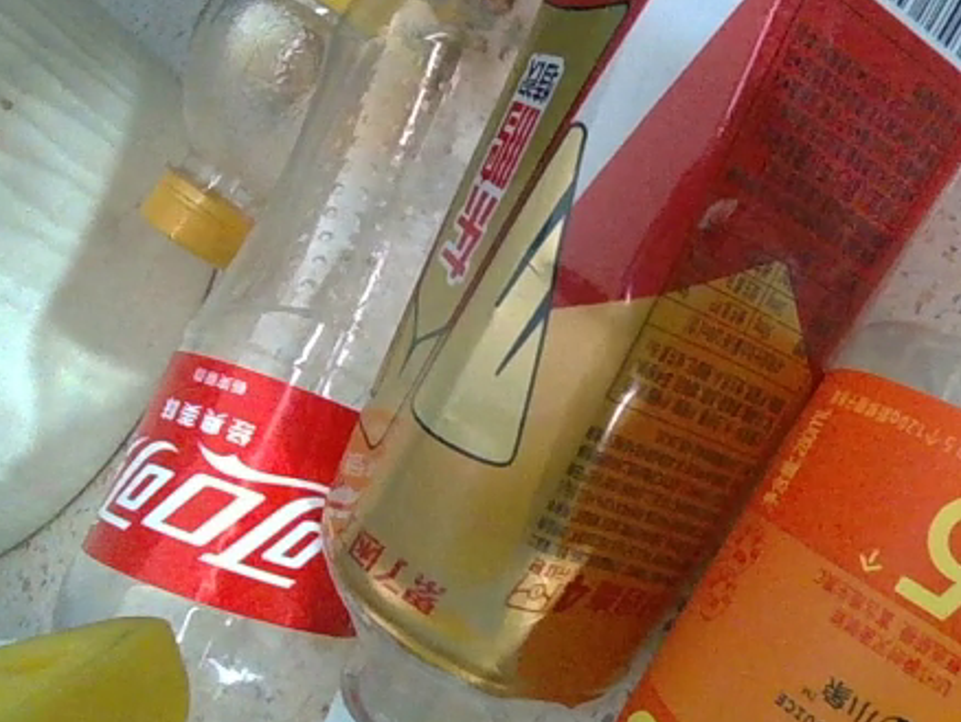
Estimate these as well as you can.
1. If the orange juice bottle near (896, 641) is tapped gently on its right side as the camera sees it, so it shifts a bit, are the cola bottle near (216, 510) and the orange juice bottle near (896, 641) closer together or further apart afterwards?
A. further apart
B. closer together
B
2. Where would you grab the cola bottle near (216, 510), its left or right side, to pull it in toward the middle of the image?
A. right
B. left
A
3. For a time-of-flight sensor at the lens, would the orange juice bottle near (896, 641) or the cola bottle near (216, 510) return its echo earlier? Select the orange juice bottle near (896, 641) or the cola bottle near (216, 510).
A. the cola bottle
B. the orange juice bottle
B
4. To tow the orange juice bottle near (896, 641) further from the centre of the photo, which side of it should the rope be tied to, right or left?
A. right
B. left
A
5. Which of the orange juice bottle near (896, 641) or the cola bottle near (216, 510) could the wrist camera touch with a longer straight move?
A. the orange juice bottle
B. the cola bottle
B
